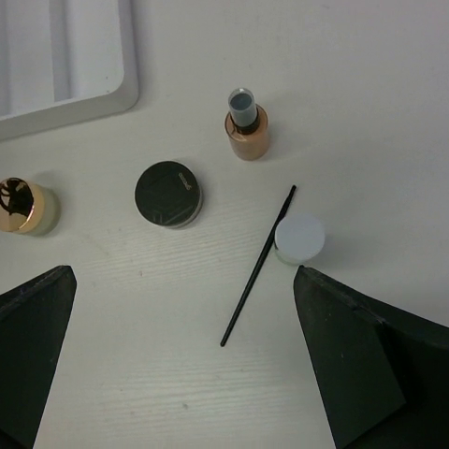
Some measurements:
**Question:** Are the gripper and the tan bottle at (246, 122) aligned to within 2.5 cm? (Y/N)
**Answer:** N

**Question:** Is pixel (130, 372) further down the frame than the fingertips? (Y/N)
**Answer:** Y.

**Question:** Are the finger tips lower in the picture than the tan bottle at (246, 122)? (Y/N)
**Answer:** Y.

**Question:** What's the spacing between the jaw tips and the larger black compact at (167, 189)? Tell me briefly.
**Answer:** Approximately 20.6 cm.

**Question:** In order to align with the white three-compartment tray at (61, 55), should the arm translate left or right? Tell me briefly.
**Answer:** Left.

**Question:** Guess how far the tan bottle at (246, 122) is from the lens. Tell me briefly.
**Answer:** Looks like 28.4 cm.

